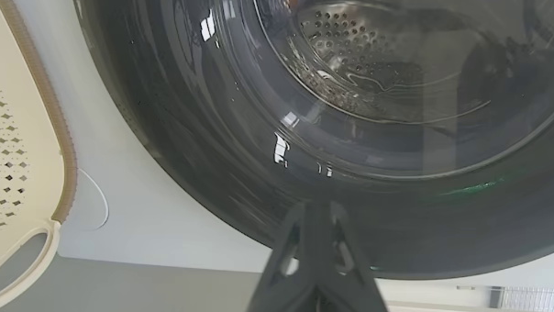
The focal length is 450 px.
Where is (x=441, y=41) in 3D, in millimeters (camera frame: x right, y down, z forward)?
(129, -89, 332)

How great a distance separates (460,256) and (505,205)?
5.7 cm

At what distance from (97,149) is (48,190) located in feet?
0.187

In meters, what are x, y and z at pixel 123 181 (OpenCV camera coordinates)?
(-0.155, 0.026, 0.477)

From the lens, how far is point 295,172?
384 mm

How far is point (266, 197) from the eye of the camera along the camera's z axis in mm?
388

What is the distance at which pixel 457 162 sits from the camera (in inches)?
13.85

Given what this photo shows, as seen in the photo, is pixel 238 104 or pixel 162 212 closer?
pixel 238 104

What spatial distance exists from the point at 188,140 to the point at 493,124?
0.807 feet

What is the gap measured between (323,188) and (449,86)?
13.6 cm

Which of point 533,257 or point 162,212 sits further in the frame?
point 162,212

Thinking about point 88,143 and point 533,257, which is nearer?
point 533,257

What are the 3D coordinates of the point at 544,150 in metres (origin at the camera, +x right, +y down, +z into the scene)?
(0.203, -0.004, 0.317)

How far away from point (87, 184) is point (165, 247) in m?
0.107

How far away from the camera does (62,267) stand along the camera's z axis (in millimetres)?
615

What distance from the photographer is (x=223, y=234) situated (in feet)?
1.589

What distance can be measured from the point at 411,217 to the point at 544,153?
11.6 centimetres

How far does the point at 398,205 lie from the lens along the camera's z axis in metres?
0.369

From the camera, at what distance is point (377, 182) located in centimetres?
37.1

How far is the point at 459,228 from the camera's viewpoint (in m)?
0.356

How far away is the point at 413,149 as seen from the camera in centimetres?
36.6
